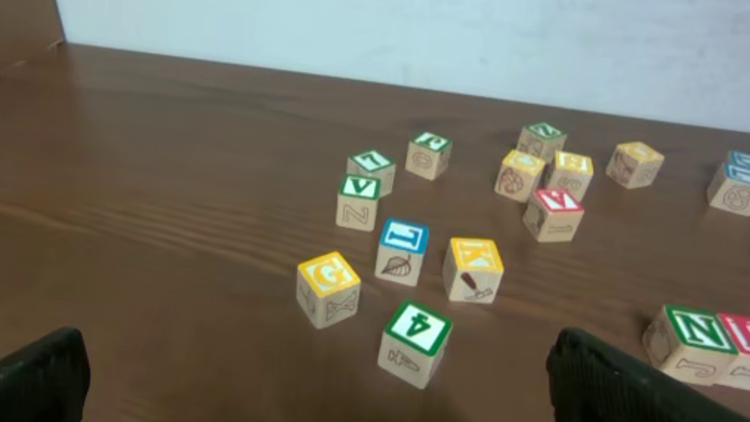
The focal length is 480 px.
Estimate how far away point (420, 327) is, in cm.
26.5
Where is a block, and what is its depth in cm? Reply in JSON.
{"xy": [417, 330], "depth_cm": 26.3}
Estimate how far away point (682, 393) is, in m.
0.07
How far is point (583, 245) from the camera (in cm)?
37.1
